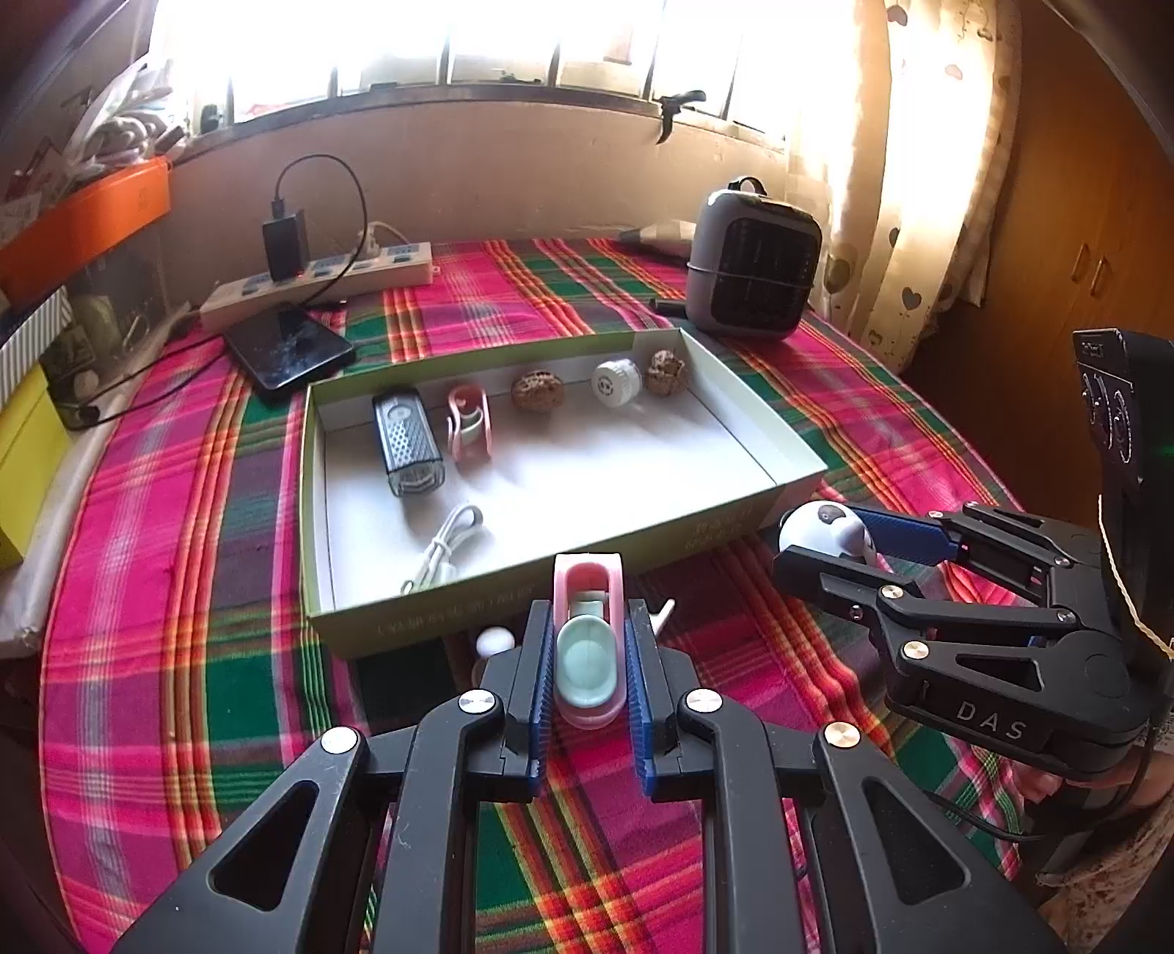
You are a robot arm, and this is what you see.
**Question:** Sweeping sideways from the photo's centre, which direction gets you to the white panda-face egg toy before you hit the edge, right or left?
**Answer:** right

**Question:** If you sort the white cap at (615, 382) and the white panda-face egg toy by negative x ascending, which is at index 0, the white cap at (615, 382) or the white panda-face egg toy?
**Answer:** the white panda-face egg toy

